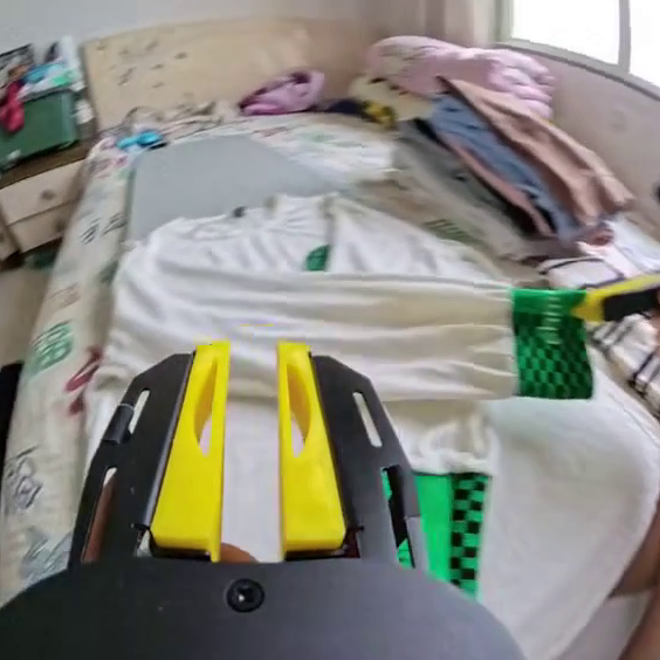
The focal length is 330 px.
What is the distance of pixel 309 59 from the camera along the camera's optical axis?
6.504 feet

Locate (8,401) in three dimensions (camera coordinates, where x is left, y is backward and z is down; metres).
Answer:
(0.689, -0.473, 0.161)

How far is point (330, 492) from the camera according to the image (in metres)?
0.07

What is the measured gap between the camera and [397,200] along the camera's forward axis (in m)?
0.80

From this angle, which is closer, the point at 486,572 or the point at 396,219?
the point at 486,572

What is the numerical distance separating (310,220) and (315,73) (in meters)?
1.93

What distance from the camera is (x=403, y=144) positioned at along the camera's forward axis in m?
0.84

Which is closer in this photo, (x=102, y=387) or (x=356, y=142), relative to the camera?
(x=102, y=387)

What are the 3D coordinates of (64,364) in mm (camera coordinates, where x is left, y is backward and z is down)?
(366, -357, 48)

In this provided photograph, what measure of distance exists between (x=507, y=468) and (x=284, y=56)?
8.803 feet

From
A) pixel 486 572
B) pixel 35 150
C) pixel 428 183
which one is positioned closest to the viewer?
pixel 486 572

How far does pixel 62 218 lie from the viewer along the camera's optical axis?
1363mm

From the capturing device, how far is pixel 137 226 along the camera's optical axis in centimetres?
63.2

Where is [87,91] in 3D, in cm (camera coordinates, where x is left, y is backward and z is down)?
(145.5, -138.5, -159.2)

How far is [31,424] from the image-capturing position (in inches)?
11.15

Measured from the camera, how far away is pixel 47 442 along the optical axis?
26.8cm

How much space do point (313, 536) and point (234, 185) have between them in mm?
914

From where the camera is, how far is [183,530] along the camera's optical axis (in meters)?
0.06

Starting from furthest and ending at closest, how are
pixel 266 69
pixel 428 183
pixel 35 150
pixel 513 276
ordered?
1. pixel 266 69
2. pixel 35 150
3. pixel 428 183
4. pixel 513 276

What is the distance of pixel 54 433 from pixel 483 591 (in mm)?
467

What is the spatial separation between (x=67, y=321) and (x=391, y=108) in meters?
1.88

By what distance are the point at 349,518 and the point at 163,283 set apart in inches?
19.89

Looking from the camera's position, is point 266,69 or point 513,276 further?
point 266,69
